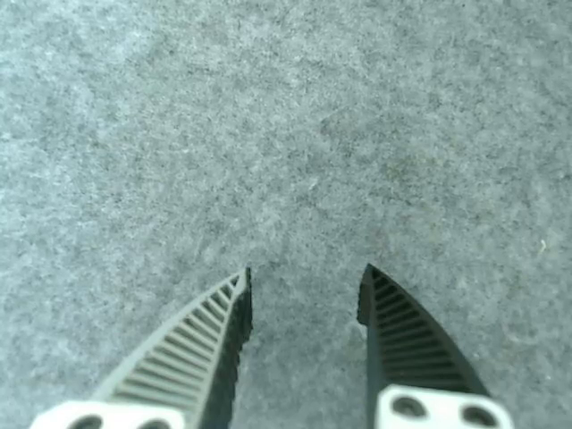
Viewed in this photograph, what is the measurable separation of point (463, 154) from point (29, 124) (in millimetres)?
164

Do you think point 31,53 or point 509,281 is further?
point 509,281

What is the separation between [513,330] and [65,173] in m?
0.178

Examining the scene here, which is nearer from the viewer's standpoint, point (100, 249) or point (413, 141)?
point (100, 249)

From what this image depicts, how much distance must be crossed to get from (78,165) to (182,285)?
0.178 ft

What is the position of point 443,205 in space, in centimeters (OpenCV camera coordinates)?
(6.5, -0.4, 16.4)

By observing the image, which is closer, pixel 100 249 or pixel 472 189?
pixel 100 249

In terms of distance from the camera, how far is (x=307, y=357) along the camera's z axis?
0.146 m

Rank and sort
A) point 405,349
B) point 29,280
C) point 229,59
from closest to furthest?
point 405,349 < point 29,280 < point 229,59

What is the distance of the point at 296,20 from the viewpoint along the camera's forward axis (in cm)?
16.2

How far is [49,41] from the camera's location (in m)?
0.142

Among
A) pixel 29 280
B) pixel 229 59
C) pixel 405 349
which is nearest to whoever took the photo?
pixel 405 349

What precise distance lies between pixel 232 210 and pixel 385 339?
0.245 ft

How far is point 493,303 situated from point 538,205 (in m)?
0.048

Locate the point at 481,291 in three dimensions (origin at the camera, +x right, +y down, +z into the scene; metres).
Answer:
(0.079, 0.031, 0.162)

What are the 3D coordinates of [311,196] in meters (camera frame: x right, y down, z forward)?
(0.010, -0.007, 0.153)

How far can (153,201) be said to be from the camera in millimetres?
142

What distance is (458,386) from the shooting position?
78mm

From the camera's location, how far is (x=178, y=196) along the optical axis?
144 mm

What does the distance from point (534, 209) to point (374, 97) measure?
84mm

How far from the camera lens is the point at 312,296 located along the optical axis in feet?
0.487

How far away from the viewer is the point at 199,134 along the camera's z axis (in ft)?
0.486

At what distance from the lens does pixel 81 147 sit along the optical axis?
0.140 m
